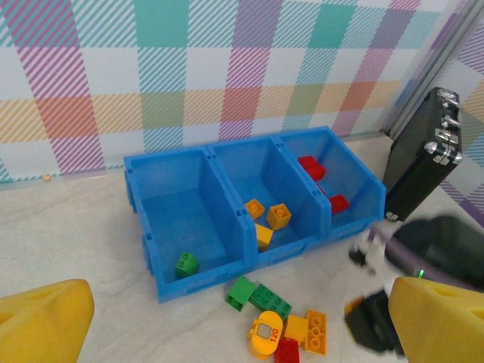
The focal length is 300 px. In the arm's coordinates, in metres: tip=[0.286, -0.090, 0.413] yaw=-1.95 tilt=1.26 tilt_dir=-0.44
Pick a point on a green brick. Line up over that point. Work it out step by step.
Green brick: pixel (243, 289)
Going straight down, the gripper lands: below the picture
Gap right in the picture ≈ 0.071 m
Gap up in the picture ≈ 0.179 m
Picture right, in the arm's axes = (cos(yaw), sin(yaw)) = (cos(-1.95), sin(-1.95)) = (-0.370, -0.929)
Picture up, in the arm's axes = (-sin(yaw), cos(yaw)) = (0.929, -0.370)
Move = gap right * picture right + gap up * picture up = 0.071 * (-0.370, -0.929) + 0.179 * (0.929, -0.370) = (0.140, -0.132) m
New position = tip + move = (0.286, -0.090) + (0.140, -0.132) = (0.426, -0.222) m
Length of the move = sqrt(0.140^2 + (-0.132)^2) = 0.192 m
Lined up already (within 0.02 m)? 0.192 >= 0.02, so no
